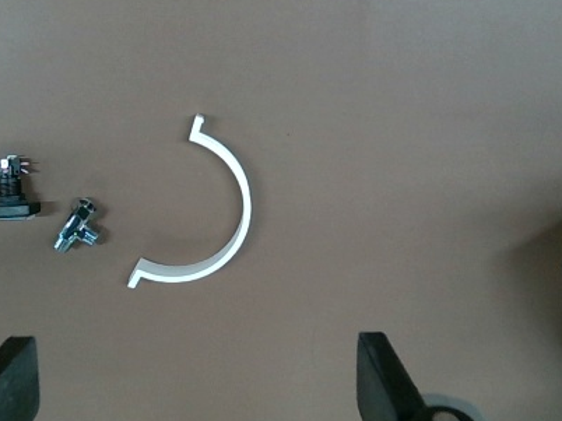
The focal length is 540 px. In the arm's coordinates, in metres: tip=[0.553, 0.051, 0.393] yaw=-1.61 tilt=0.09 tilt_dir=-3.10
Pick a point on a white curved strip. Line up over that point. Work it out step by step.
White curved strip: at (148, 269)
Going straight down, the gripper lands at: (221, 134)
Error right in the image ≈ -0.082 m
Error up in the image ≈ -0.141 m
Image right, in the arm's axes = (cos(yaw), sin(yaw)) = (cos(-1.61), sin(-1.61)) = (-0.039, -0.999)
Image up, in the arm's axes = (-sin(yaw), cos(yaw)) = (0.999, -0.039)
Move = error right * image right + error up * image up = -0.082 * (-0.039, -0.999) + (-0.141) * (0.999, -0.039) = (-0.138, 0.087) m
New position = tip + move = (0.553, 0.051) + (-0.138, 0.087) = (0.415, 0.138) m
Length of the move = sqrt((-0.138)^2 + 0.087^2) = 0.163 m
Lined up already (within 0.02 m)? 0.163 >= 0.02, so no
